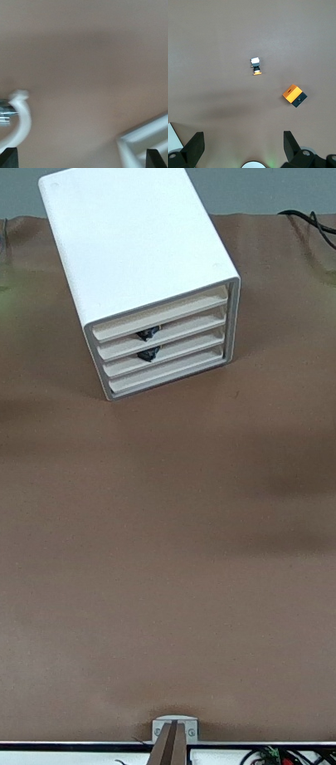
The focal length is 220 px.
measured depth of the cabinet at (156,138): 64 cm
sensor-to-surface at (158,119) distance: 65 cm
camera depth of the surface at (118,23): 45 cm
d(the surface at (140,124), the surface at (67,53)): 34 cm
